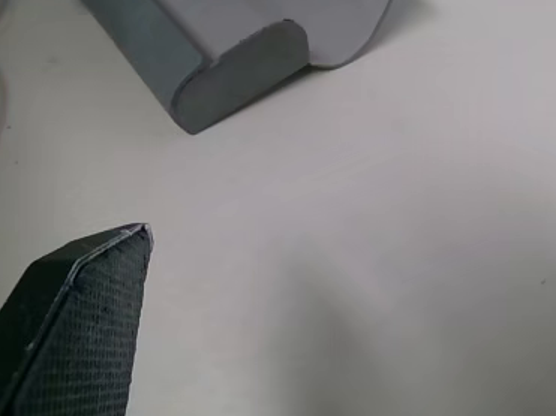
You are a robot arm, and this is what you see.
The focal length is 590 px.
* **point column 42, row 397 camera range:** 0.06 meters.
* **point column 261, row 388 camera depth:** 0.17 meters.
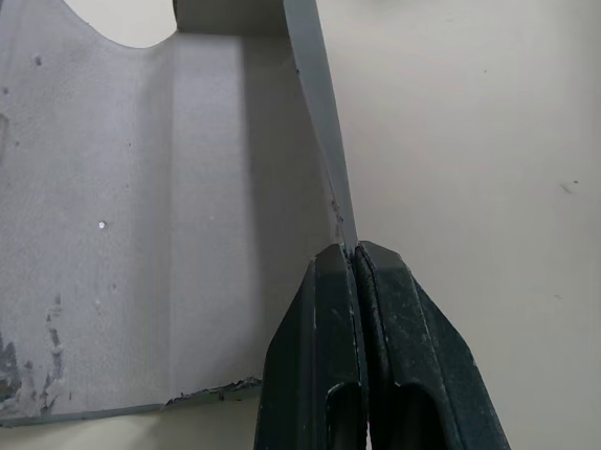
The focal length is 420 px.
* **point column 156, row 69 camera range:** 0.17 meters.
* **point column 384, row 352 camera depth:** 0.06 meters.
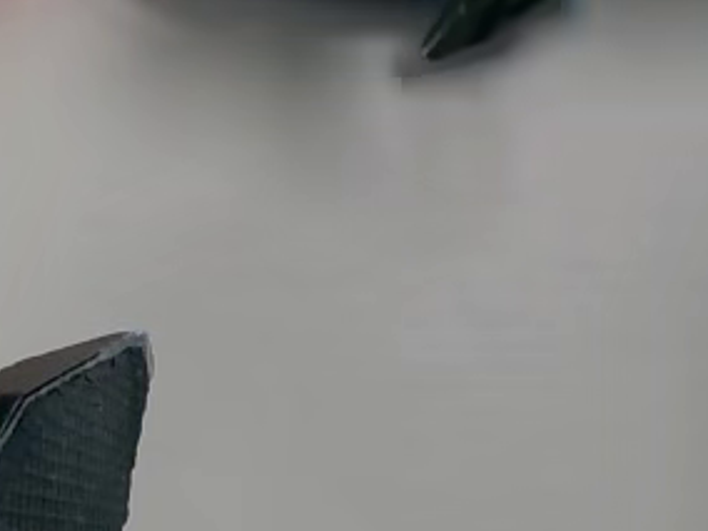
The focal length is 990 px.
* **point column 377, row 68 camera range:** 0.26 meters.
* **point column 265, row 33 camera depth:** 0.28 meters.
